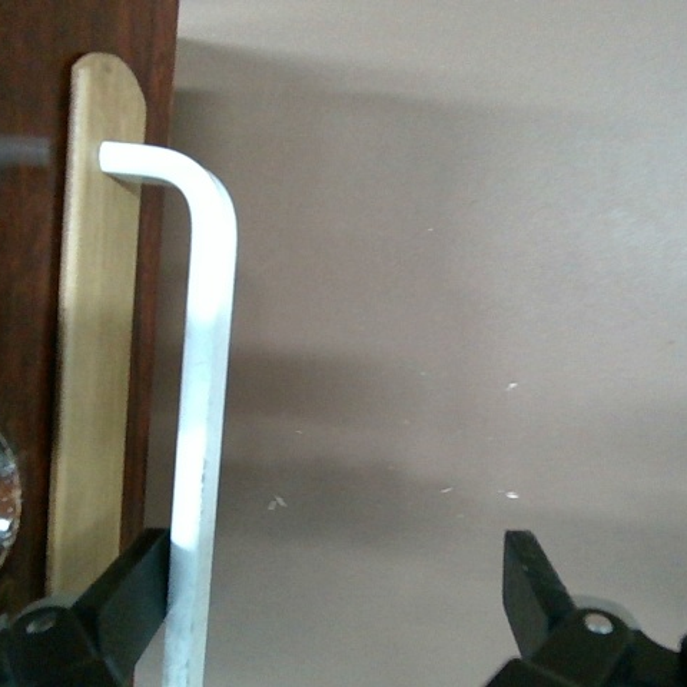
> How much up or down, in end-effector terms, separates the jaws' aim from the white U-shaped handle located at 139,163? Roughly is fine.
Up: 0.11 m.
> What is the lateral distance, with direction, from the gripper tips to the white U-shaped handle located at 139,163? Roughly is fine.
Left: 0.05 m.
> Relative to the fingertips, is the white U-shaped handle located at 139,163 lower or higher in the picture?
Higher.
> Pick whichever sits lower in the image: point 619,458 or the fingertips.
The fingertips.
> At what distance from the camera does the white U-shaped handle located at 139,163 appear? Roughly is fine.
Approx. 0.14 m.
